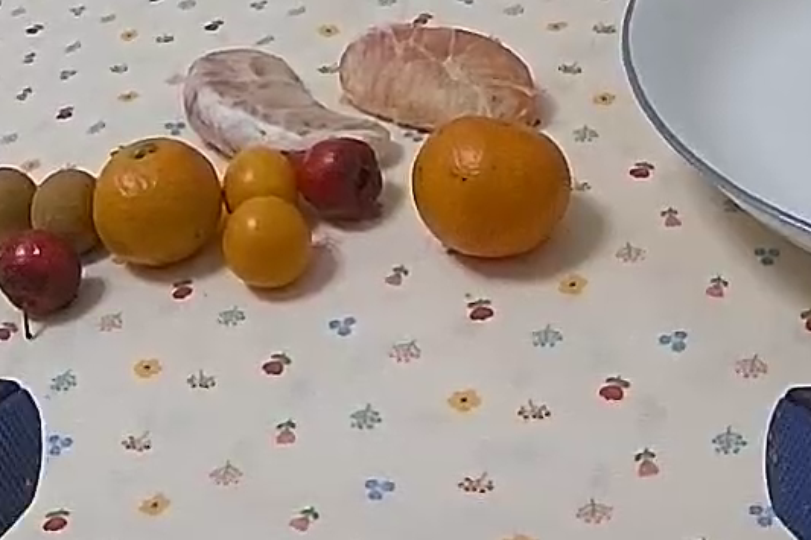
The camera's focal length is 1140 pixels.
[request] After rotating this photo by 180 degrees, is the orange at column 487, row 183 to the right or left of the small yellow fruit at column 268, row 239?
[reply] Left.
[request] If the orange at column 487, row 183 is dragged toward the small yellow fruit at column 268, row 239, which side of the orange at column 487, row 183 trails, left or right?
[reply] Right.
